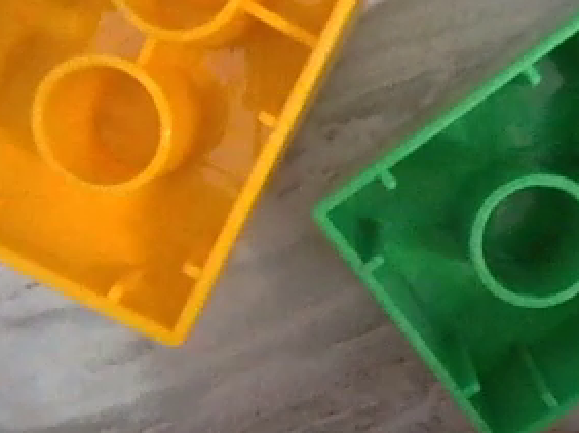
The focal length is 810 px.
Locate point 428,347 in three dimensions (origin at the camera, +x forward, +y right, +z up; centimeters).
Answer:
(7.8, 1.4, -1.3)

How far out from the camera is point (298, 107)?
0.250 ft

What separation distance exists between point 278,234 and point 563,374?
0.04 metres

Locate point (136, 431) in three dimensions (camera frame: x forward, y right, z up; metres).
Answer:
(0.106, -0.020, -0.028)

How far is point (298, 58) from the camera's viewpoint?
9.0 centimetres

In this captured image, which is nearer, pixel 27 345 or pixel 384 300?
pixel 384 300

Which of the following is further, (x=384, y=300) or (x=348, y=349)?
(x=348, y=349)

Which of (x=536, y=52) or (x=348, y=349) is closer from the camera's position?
(x=536, y=52)

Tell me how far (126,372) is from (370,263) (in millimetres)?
42

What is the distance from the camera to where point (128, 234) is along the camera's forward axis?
89mm

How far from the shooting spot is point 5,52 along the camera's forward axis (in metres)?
0.08

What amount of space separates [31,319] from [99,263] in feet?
0.08

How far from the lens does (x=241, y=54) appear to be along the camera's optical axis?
3.59 inches

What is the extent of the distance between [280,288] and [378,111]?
0.03m

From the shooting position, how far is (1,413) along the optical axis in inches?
4.23

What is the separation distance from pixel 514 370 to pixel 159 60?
5.2 centimetres

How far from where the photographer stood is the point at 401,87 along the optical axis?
9.5 centimetres

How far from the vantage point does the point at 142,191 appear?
90mm

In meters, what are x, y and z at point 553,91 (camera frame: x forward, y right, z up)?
(0.091, 0.030, 0.014)

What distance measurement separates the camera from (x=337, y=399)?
10.2 centimetres

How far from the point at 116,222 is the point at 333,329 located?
0.098 feet
